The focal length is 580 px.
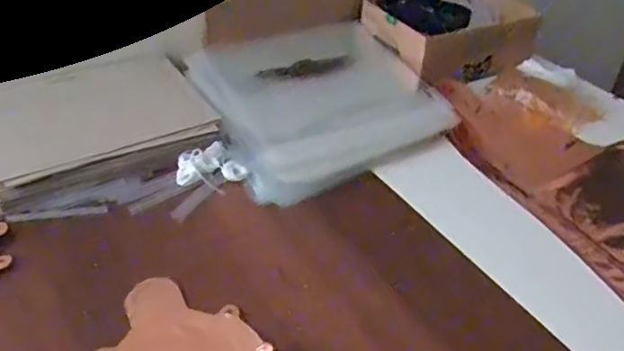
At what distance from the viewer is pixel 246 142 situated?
0.542m

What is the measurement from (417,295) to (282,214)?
0.135 meters

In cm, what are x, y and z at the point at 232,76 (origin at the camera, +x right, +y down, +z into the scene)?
(-8.2, -10.3, 60.3)

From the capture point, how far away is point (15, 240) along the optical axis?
0.459 m

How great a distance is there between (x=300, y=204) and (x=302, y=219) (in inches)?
0.63

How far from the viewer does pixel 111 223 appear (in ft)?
1.611

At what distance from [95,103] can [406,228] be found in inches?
12.82

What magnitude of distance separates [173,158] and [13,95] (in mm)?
184

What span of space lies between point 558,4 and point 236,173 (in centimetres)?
55.4

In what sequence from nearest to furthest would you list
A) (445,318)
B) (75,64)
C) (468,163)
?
(445,318)
(468,163)
(75,64)

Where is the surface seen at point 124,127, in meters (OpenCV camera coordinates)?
(-0.179, -0.046, 0.555)

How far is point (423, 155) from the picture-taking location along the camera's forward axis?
563mm

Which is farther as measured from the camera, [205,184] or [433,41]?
[433,41]

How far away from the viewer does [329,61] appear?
0.620m

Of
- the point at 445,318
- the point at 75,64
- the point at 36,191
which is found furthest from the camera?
the point at 75,64

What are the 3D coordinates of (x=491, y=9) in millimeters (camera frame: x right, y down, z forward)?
(224, -207, 726)

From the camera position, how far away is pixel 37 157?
516 millimetres

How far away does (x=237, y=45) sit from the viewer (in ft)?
2.147

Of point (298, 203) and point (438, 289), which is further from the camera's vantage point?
point (298, 203)

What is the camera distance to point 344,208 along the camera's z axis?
0.512 m

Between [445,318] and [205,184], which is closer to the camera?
[445,318]

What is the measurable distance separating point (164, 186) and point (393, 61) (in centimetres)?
28.3

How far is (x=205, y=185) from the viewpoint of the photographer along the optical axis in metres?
0.519
